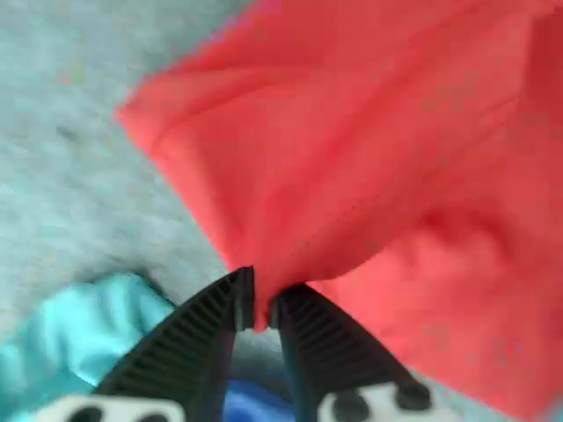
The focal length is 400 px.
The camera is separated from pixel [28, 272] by 25.5 cm.
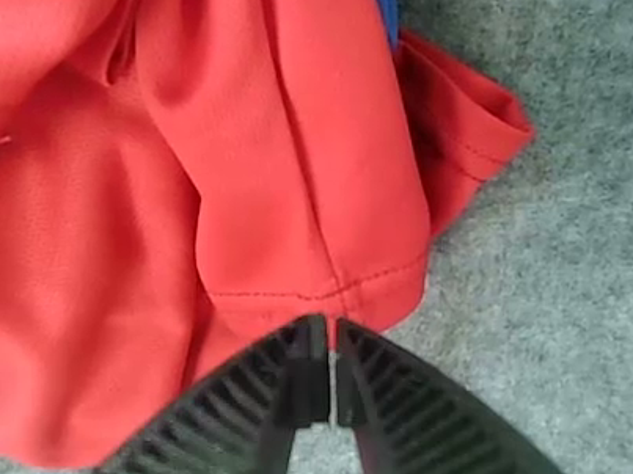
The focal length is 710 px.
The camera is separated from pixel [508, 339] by 21.4 cm.
